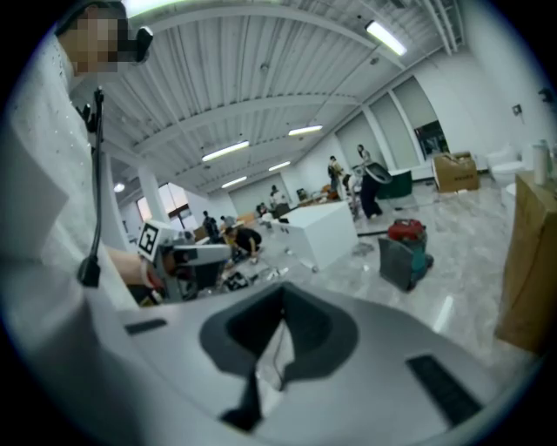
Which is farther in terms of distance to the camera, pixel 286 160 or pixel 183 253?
pixel 286 160

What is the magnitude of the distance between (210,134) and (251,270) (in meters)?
3.023

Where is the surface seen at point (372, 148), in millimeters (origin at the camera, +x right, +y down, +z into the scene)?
(2992, -2349, 3468)

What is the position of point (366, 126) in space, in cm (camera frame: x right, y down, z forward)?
(276.2, -302.7, 326.7)

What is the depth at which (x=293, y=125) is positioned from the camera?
358.8cm

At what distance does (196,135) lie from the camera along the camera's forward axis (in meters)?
2.237

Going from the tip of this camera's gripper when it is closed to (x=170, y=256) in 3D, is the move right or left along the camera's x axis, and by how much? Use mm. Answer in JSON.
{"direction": "left", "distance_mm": 187}

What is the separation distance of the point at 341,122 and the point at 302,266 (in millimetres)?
5199

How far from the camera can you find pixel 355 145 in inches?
158.41

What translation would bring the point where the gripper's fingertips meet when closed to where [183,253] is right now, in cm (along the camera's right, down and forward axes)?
(-16.1, 0.3, 8.4)

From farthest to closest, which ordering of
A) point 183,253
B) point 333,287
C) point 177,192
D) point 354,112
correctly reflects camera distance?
point 177,192
point 354,112
point 333,287
point 183,253

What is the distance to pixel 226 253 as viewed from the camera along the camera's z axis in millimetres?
208

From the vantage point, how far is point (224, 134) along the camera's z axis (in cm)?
270.6

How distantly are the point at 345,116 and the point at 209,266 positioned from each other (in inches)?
222.12

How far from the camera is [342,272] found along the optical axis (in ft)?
3.987

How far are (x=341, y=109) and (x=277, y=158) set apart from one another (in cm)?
348.4

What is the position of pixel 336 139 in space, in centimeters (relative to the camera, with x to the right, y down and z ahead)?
(220.7, -323.5, 457.1)

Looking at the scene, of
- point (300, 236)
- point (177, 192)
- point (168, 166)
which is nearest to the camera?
point (300, 236)

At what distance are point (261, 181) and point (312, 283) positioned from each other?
20.145 feet

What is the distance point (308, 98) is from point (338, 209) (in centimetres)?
276.0

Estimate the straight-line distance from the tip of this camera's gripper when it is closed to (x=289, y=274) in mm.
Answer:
1619

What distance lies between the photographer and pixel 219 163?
4.050 metres

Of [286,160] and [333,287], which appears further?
[286,160]

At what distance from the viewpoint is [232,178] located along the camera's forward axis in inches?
216.95

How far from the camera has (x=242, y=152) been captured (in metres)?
4.016

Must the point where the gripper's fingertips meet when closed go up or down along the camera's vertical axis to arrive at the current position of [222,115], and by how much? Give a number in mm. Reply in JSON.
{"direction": "up", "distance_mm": 1948}

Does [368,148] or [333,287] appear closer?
[333,287]
